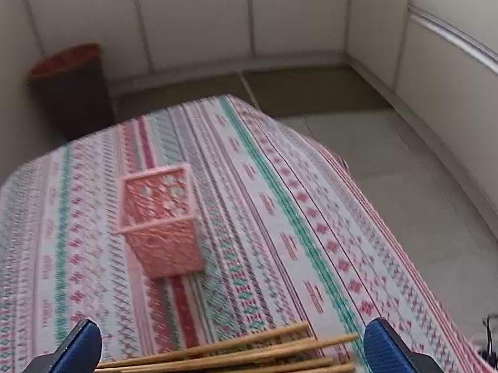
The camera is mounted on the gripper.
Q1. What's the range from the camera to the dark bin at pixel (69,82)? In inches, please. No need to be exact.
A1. The dark bin at pixel (69,82) sits about 33 inches away.

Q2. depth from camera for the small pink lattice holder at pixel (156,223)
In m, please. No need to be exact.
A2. Looks like 0.29 metres.

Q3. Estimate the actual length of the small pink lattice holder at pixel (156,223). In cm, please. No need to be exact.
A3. I'd put the small pink lattice holder at pixel (156,223) at 12 centimetres.

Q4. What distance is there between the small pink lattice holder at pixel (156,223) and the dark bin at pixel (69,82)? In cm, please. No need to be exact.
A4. 83 centimetres or so.

